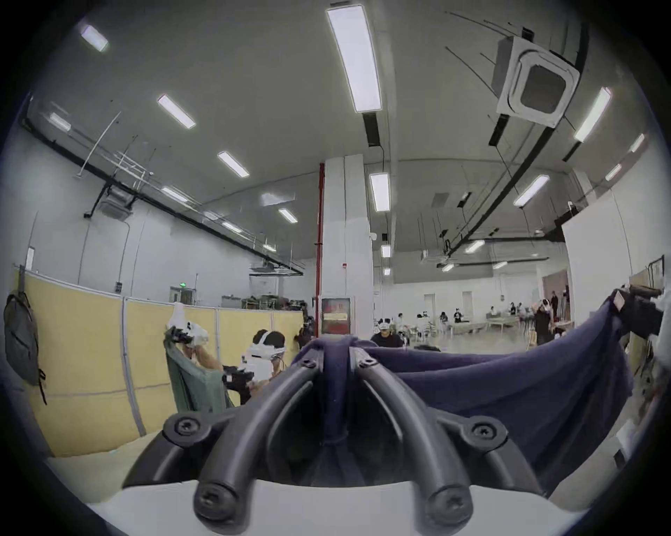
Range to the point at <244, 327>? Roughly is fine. 223 centimetres
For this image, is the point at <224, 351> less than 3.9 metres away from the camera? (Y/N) Y
